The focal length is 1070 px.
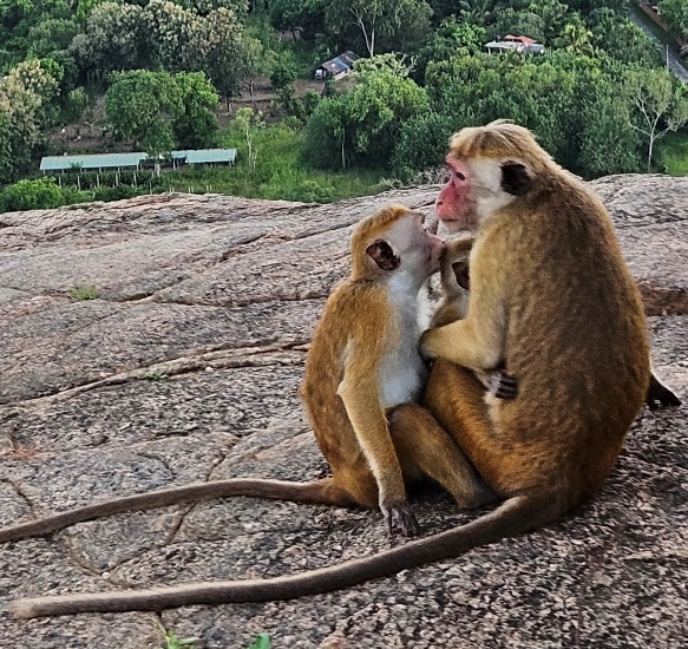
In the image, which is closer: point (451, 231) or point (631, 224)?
point (451, 231)

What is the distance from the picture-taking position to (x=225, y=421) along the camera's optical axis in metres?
4.09

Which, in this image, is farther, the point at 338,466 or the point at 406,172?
the point at 406,172

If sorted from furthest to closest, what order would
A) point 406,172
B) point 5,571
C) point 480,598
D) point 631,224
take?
point 406,172
point 631,224
point 5,571
point 480,598

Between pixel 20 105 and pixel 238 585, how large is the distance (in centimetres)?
3082

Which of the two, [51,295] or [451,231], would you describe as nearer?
[451,231]

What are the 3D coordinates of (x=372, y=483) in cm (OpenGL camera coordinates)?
(8, -44, -294)

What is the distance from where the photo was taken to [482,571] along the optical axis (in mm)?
2628

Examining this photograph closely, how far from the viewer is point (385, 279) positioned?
2893 millimetres

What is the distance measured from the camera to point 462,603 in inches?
100

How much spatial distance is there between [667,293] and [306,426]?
1.73 metres

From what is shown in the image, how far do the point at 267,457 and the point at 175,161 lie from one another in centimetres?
2775

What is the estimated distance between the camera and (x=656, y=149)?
29498 millimetres

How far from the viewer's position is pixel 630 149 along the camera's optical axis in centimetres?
2778

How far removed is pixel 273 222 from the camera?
7391 mm

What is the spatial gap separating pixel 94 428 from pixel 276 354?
2.90 ft

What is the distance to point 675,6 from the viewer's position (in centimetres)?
3616

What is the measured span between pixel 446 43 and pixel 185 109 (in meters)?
9.88

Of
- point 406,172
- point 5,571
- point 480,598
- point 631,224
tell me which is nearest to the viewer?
point 480,598

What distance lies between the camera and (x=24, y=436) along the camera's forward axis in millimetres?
4242

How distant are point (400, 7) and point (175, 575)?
35883 mm

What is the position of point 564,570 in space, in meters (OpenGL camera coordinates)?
(0.54, -0.61, -2.63)

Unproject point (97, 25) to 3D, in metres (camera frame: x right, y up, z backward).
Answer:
(-8.19, 9.94, -35.43)
